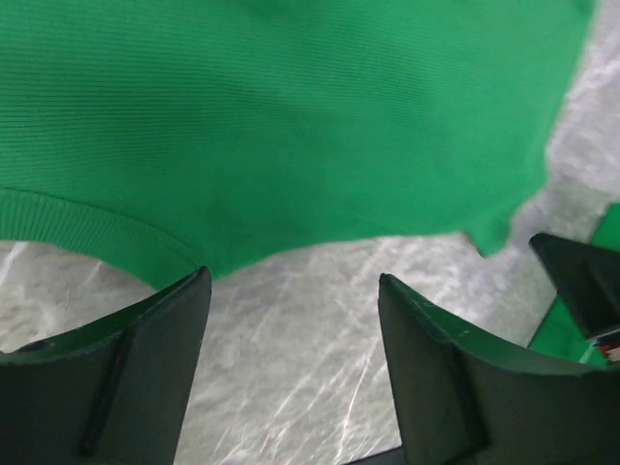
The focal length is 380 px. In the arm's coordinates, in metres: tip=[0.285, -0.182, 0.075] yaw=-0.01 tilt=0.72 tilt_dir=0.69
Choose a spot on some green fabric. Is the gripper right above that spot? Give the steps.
Green fabric: pixel (181, 135)
Going straight down, the gripper lands at: (233, 227)
Offset right in the picture ≈ -0.023 m
Offset up in the picture ≈ 0.051 m
Picture right, in the arm's axes = (cos(yaw), sin(yaw)) = (cos(-0.01), sin(-0.01)) = (1.000, -0.010)
Picture up, in the arm's axes = (-sin(yaw), cos(yaw)) = (0.010, 1.000)
Move = offset right × picture right + offset up × picture up = -0.023 × (1.000, -0.010) + 0.051 × (0.010, 1.000) = (-0.022, 0.051) m
New position = tip + move = (0.285, -0.182) + (-0.022, 0.051) = (0.263, -0.131) m
Distance to move = √((-0.022)² + 0.051²) = 0.056 m
Lined up (within 0.02 m)? 0.056 ≥ 0.02, so no
